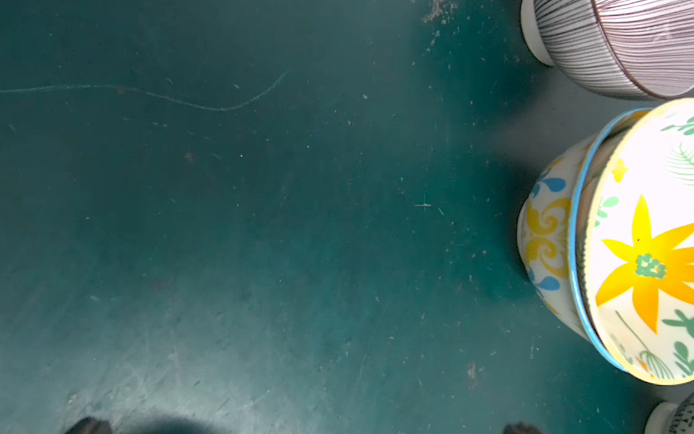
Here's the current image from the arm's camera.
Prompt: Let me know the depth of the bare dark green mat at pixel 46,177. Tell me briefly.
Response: 13.3 cm.

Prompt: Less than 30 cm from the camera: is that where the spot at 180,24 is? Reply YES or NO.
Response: YES

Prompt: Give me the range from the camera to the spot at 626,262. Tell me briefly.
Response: The spot at 626,262 sits about 23.9 cm away.

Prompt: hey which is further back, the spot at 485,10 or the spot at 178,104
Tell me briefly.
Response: The spot at 485,10 is the farther one.

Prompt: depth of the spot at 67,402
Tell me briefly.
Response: It's 13.7 cm away.

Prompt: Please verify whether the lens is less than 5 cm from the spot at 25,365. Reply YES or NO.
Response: NO

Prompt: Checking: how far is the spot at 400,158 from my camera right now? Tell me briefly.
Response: Approximately 20.3 cm.

